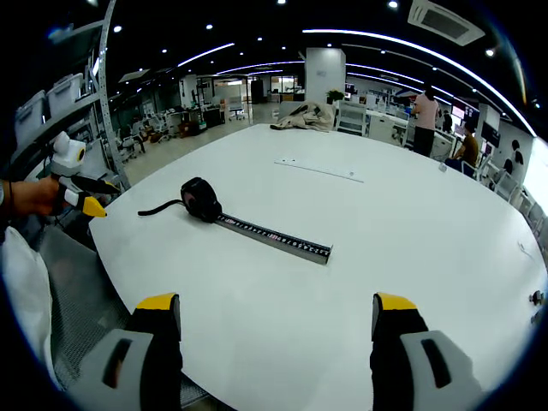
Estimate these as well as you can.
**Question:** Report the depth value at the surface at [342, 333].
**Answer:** approximately 19.0 centimetres

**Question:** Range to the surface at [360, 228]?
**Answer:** approximately 34.6 centimetres

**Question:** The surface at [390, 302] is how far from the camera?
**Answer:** approximately 8.6 centimetres

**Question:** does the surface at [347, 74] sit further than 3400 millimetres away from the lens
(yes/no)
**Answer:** yes

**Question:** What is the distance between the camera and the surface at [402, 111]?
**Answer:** approximately 370.6 centimetres

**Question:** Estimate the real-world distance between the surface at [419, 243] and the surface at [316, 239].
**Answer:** approximately 23.6 centimetres

